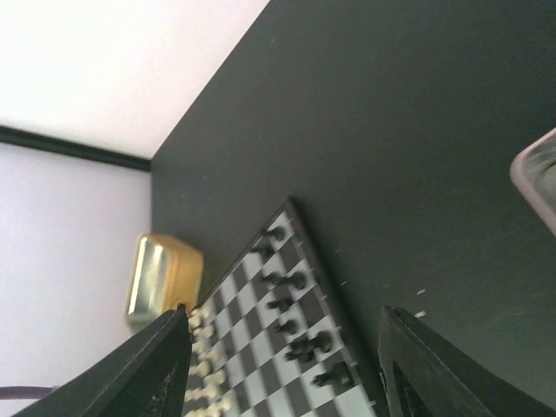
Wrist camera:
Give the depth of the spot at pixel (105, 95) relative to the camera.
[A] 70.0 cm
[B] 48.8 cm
A
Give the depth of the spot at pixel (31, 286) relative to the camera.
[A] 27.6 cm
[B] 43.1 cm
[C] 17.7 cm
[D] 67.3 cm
D
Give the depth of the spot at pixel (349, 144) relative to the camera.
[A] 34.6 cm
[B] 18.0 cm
A
